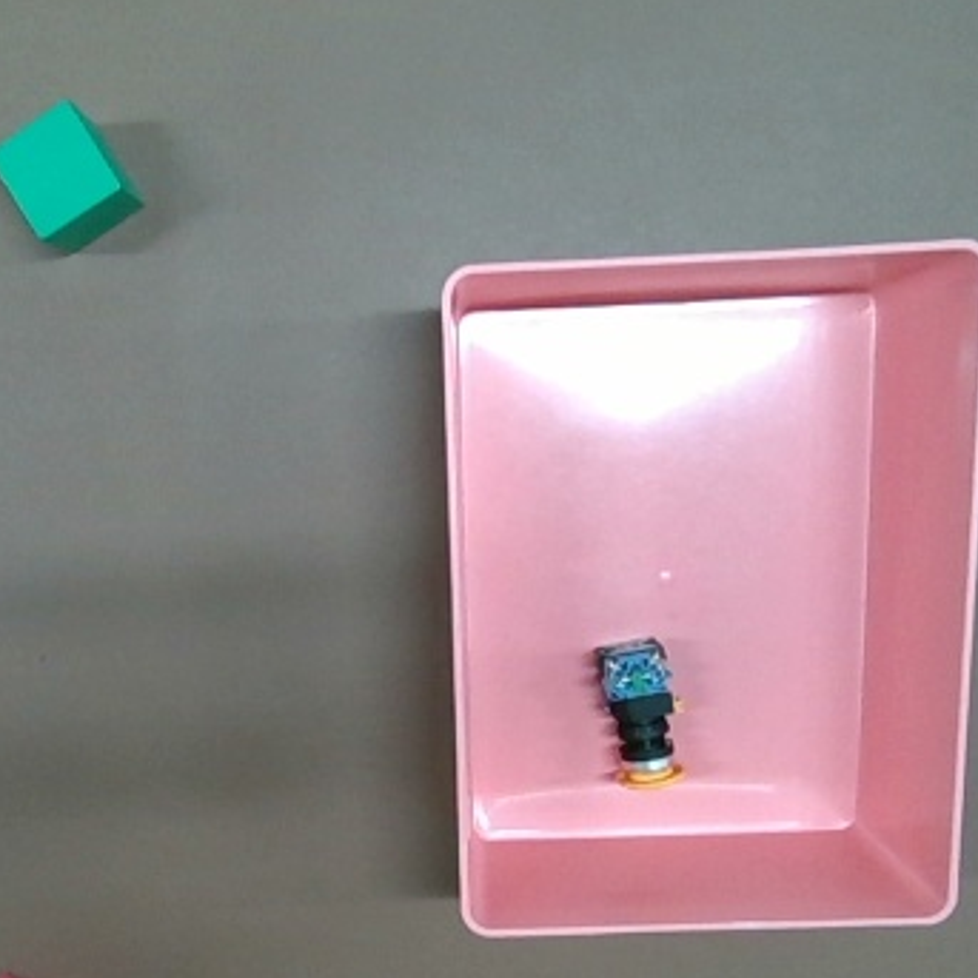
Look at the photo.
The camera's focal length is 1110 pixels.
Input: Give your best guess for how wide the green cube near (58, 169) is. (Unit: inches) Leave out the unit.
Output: 2.0
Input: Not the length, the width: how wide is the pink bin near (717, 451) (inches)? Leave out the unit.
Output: 10.0
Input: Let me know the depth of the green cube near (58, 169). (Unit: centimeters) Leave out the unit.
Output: 52.9
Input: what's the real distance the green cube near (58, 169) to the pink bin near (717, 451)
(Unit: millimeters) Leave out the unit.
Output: 365
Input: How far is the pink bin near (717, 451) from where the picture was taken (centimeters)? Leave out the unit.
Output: 59.1
